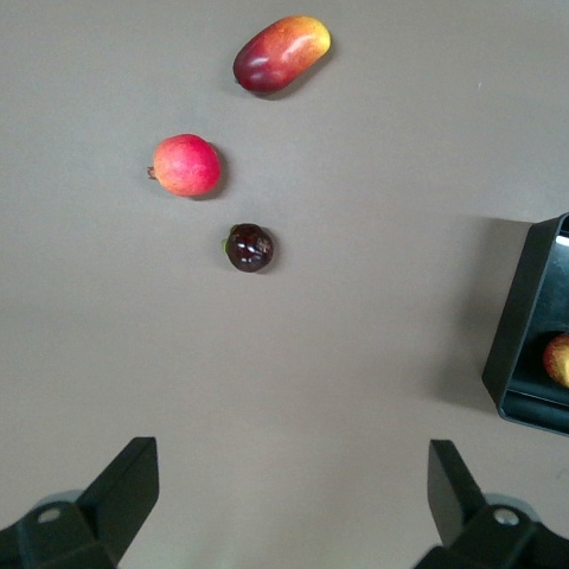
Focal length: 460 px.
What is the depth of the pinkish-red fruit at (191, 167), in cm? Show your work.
Real size ~ 7.7 cm
Endpoints: (154, 154), (218, 176)
Size in the image = sqrt((218 - 154)**2 + (176 - 154)**2) = 68 px
Depth = focal length * real size / size in the image = 460 * 7.7 / 68 = 52.1 cm
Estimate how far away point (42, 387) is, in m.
0.653
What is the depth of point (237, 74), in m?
0.548
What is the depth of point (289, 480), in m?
0.649
